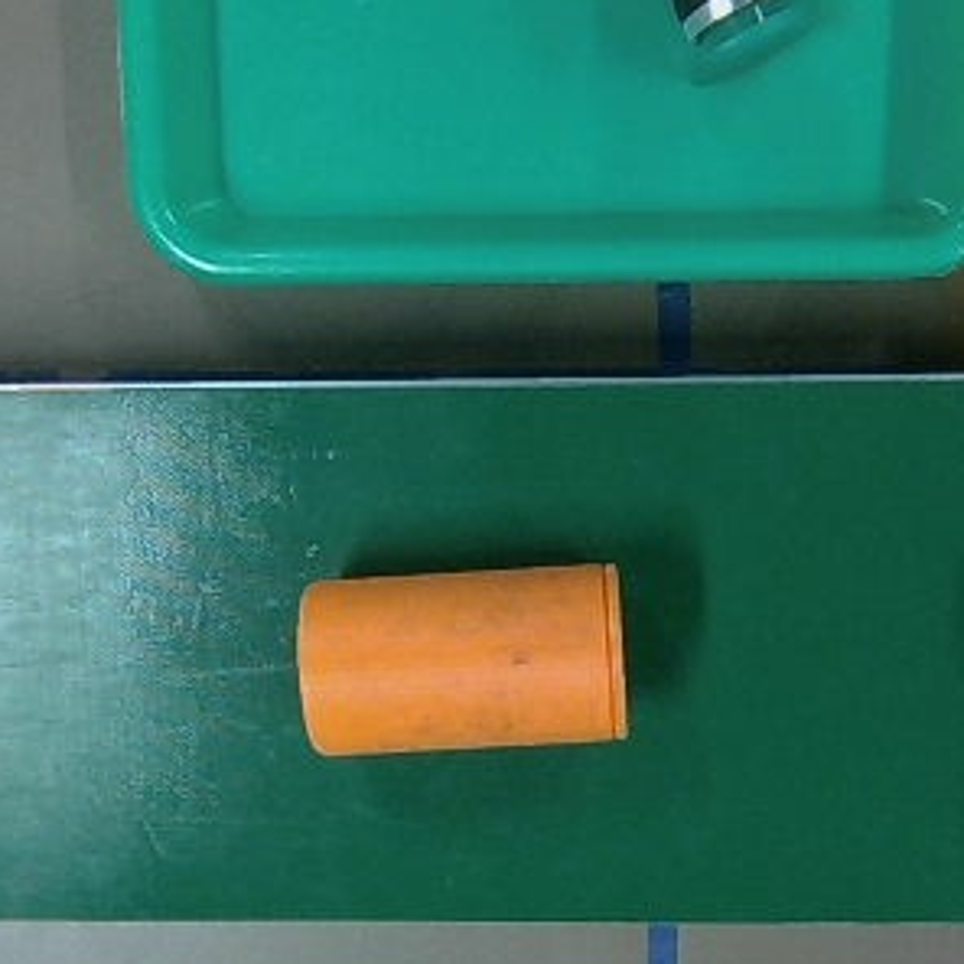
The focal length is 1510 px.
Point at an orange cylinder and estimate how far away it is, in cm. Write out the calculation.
Pixel: (460, 659)
Opposite edges: (302, 670), (620, 651)
Apparent span = √((620 − 302)² + (670 − 651)²) = 319 px
Real span ≈ 8.0 cm
Distance from the camera = focal length × real span ÷ apparent span = 1510 × 8.0 ÷ 319 = 37.9 cm
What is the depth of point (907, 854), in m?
0.42
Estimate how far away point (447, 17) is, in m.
0.44
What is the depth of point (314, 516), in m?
0.41
